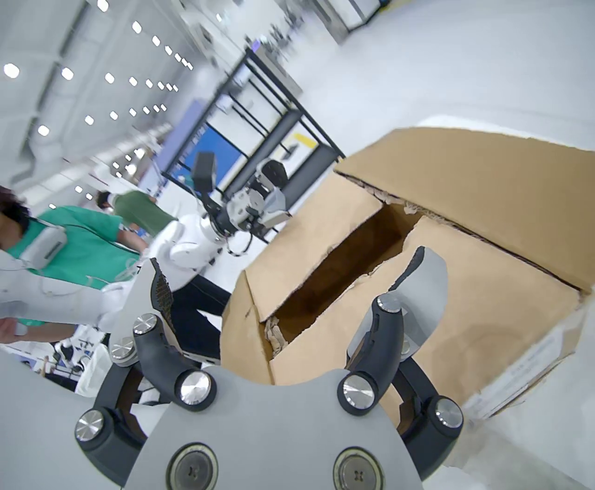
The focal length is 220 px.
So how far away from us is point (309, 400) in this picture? It's 5.7 cm away.
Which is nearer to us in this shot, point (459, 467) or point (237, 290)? The closer one is point (459, 467).
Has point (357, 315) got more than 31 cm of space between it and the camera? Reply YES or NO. NO
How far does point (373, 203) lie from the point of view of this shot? The depth is 25.1 cm.
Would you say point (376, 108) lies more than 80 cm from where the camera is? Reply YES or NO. YES
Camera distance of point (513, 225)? Somewhere near 13.8 cm.
